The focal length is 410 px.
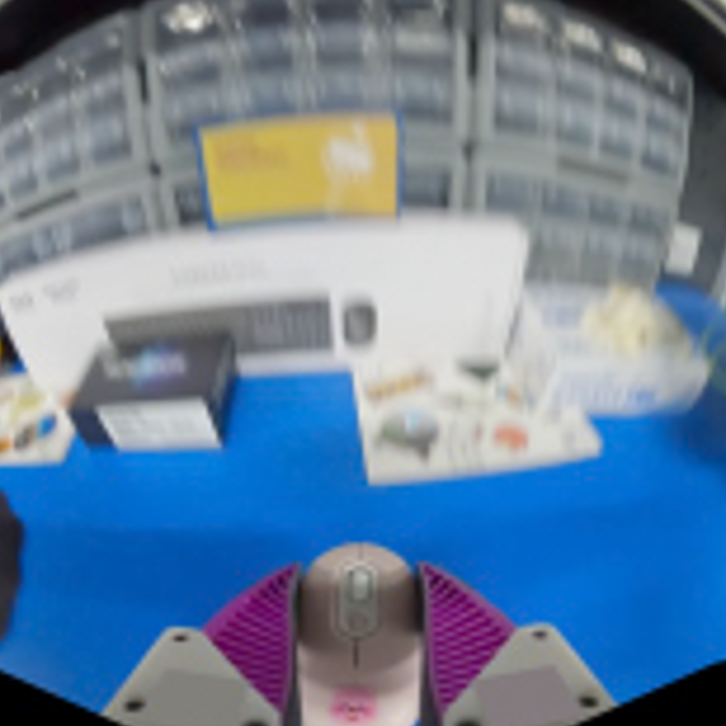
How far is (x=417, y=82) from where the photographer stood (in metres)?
0.297

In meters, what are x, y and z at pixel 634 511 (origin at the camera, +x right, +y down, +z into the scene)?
(0.224, 0.114, 0.267)

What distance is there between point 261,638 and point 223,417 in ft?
0.871

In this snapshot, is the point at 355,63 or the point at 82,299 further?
the point at 82,299

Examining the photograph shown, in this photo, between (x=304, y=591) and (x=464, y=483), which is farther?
(x=464, y=483)

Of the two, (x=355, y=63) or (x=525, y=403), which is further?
(x=525, y=403)

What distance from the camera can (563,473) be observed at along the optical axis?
302mm

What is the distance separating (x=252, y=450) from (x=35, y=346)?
0.953ft

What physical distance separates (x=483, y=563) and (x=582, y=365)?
0.610 feet

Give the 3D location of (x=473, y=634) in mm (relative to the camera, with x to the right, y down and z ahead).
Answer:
(31, 72, 91)

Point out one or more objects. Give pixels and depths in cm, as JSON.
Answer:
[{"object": "small grey-pink computer mouse", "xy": [355, 624], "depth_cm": 11.4}, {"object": "white box", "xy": [176, 332], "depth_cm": 36.0}]

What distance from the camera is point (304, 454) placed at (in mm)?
321

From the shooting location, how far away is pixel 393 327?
380mm

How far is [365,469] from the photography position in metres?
0.310

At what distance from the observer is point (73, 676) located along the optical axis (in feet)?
0.516

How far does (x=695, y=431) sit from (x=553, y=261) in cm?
25.0

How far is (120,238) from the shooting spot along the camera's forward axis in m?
0.360

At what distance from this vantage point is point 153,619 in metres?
0.206
